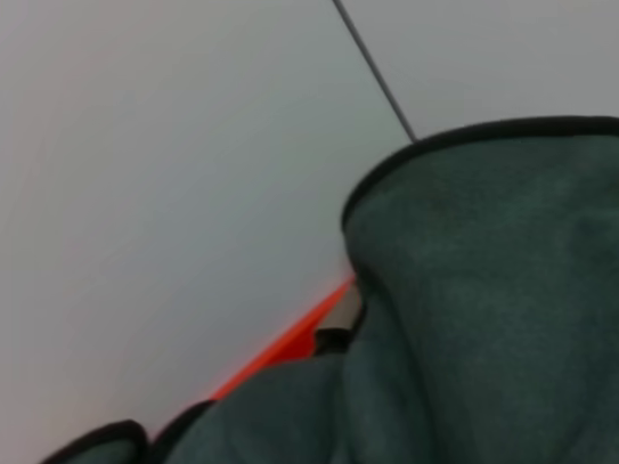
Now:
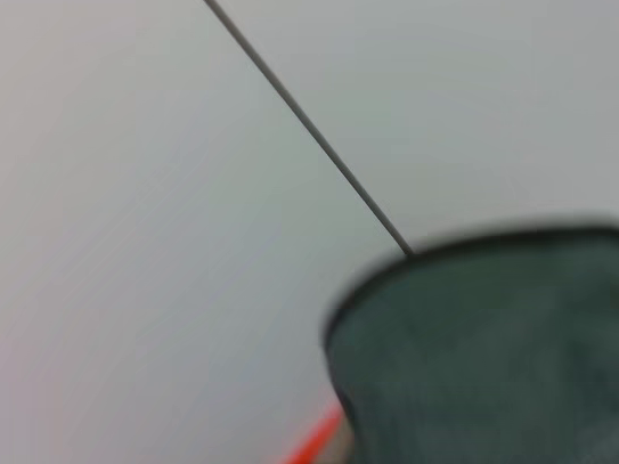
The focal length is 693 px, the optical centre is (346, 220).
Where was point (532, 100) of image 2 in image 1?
[549, 4]
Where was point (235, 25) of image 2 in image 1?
out of view
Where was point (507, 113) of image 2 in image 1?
[525, 13]
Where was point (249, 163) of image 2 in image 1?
[282, 31]
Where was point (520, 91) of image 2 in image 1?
out of view
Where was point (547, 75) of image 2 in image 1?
out of view
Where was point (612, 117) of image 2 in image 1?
[618, 30]
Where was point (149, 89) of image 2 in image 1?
out of view
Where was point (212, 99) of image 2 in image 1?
out of view
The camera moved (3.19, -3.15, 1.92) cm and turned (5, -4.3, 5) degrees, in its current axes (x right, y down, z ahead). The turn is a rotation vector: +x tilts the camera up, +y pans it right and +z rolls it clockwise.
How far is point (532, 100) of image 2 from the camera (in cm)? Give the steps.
Same point in image 1: (549, 4)
Lens distortion: small
Without the rotation = (549, 4) rotated by (-5, 4.3, -5) degrees = (584, 45)
Shift in y = 45 - 100 = -55 px
Pixels from centre = 45 - 220 = -175 px
Depth = (focal length · move down - pixels from centre · move ahead) / shift = (693 · (-3.15) - (-175) · 1.92) / (-55) = (-2182.95 - (-336)) / (-55) = -1846.95 / (-55) = 33.6 cm
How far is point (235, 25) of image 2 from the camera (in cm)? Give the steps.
Same point in image 1: out of view, so can't triangulate
Estimated depth ≈ 30.7 cm
